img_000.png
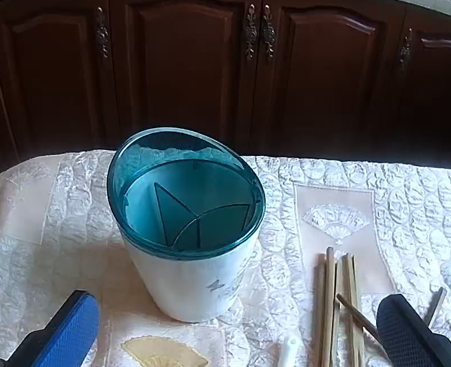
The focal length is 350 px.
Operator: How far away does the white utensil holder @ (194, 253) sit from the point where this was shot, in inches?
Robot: 9.0 inches
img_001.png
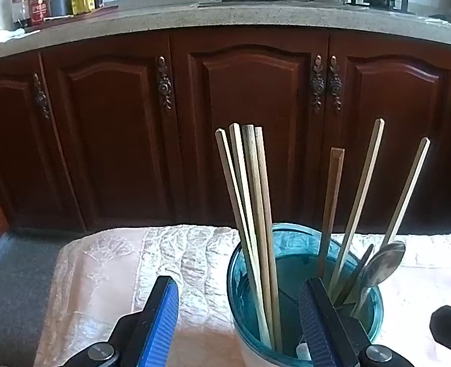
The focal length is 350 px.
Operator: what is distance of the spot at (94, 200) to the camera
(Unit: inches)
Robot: 45.1 inches
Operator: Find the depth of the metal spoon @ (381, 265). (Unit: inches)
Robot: 9.1 inches
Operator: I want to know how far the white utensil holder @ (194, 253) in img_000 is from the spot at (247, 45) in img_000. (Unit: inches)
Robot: 30.5 inches
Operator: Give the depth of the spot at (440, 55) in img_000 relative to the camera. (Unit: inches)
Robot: 33.5 inches
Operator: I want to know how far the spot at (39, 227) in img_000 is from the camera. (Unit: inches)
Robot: 13.6 inches
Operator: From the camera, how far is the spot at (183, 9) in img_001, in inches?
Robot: 31.2 inches
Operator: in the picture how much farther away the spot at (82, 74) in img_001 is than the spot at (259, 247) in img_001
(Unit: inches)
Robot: 24.8 inches
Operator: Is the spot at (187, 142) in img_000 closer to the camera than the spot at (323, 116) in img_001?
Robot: yes
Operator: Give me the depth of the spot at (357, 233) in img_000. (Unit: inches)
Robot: 15.1 inches
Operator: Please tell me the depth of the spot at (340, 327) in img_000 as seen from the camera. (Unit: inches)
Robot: 11.7 inches
